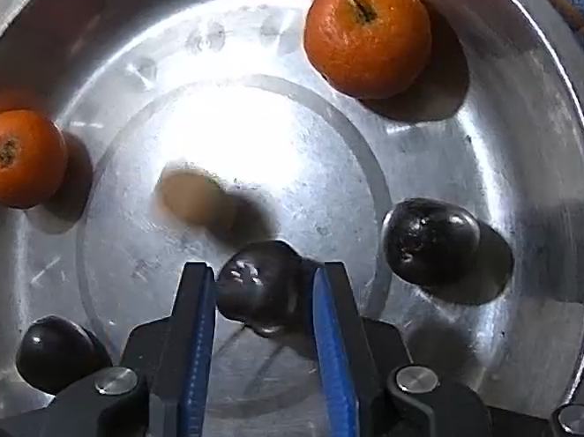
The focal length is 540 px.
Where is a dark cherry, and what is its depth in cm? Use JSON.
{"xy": [256, 283], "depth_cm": 14.4}
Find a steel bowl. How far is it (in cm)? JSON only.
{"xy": [571, 98], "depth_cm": 11.3}
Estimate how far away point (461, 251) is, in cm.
12.6
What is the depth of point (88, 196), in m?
0.196
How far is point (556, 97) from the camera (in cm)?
11.9
